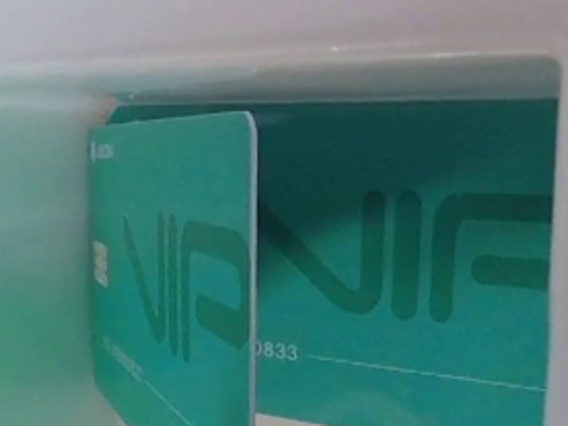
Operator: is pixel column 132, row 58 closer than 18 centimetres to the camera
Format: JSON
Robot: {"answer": true}
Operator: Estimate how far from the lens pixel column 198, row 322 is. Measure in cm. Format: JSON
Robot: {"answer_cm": 10.5}
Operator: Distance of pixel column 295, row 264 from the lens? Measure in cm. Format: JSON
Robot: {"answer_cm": 14.2}
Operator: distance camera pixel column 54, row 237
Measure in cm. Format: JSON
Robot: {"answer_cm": 15.4}
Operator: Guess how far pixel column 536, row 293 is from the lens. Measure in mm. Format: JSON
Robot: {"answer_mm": 123}
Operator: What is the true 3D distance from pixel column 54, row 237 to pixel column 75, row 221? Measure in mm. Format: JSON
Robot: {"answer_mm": 6}
